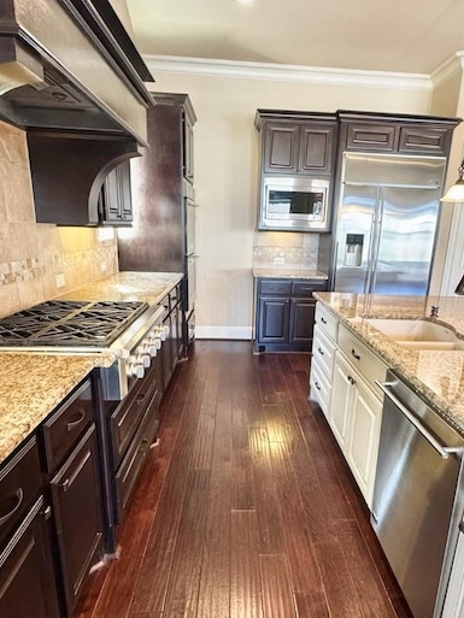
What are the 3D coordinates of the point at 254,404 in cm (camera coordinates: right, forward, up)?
(20, 341, -80)

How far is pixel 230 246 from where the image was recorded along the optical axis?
5.22 meters

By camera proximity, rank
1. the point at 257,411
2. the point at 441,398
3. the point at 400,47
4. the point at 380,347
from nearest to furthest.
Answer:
the point at 441,398, the point at 380,347, the point at 257,411, the point at 400,47

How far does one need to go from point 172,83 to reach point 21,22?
13.7 ft

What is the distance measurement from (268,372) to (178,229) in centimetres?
161

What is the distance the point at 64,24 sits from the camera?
57.8 inches

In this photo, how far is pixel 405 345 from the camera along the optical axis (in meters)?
2.09

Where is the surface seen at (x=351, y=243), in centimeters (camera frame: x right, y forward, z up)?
(131, 460, 68)

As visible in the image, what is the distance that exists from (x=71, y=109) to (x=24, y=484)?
1559 mm

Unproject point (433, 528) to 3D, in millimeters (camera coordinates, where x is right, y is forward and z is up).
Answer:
(667, 1288, -728)

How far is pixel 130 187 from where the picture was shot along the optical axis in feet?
12.2

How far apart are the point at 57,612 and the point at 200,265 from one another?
4.24 metres

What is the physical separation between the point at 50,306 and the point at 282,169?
3089mm

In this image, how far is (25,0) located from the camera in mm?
1206

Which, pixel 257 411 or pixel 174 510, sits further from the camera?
pixel 257 411

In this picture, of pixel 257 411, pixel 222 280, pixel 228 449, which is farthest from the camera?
pixel 222 280

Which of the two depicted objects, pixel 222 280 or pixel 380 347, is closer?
pixel 380 347

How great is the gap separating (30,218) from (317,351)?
2.09 meters

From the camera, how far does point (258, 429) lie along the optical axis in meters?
2.99

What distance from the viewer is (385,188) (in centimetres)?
450

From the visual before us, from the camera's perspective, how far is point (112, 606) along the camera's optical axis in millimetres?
1578

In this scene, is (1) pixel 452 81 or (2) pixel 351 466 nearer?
(2) pixel 351 466

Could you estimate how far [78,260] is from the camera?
3103mm
